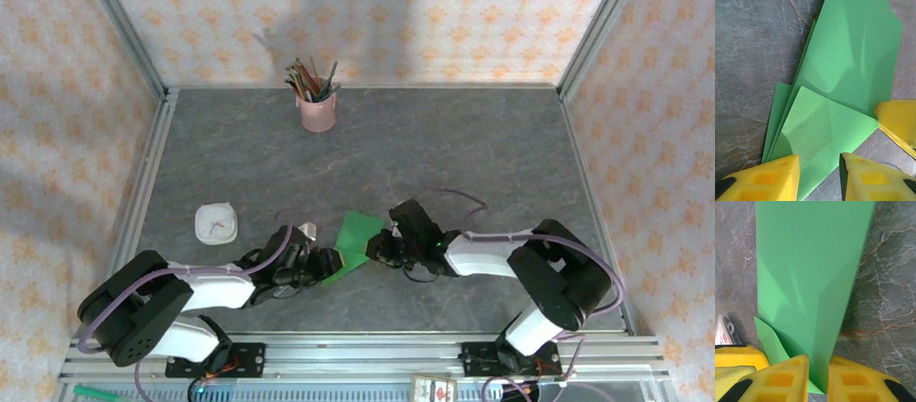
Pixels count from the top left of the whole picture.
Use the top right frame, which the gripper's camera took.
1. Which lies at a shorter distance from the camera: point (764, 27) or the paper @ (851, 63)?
Point (764, 27).
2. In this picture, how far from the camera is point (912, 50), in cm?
About 26.3 centimetres.
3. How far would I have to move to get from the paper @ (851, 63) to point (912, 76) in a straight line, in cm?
About 22.1 centimetres.
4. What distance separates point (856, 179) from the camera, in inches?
About 2.5 inches.
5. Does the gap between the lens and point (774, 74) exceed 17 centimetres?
No.
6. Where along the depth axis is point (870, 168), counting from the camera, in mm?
About 71 millimetres.
